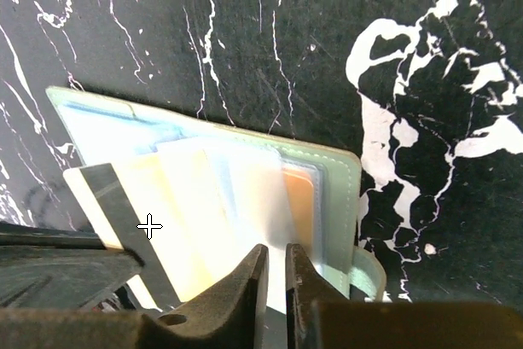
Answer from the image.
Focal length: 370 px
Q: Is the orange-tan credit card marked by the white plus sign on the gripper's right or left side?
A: left
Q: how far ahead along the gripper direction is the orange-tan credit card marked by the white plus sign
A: 16 mm
